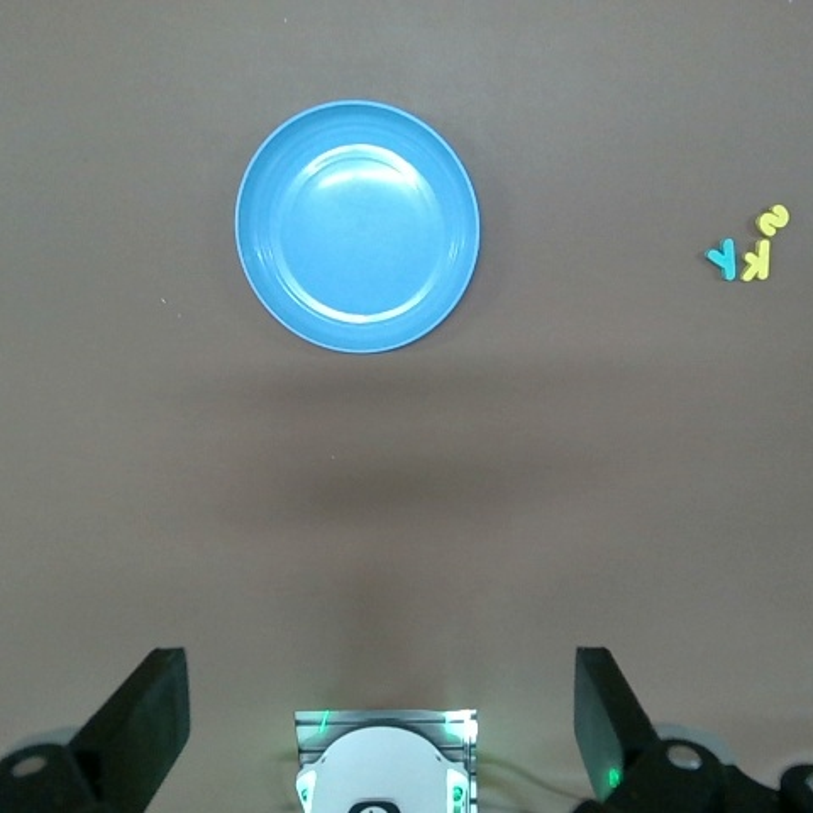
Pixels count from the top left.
Query: For a two-finger grasp, how wide is the blue plate @ column 358, row 215? No need to be exact. Write numbers in words.
Result: eight inches
Query: depth of the blue plate @ column 358, row 215
No need to be exact. Write numbers in words.
Result: twenty-one inches
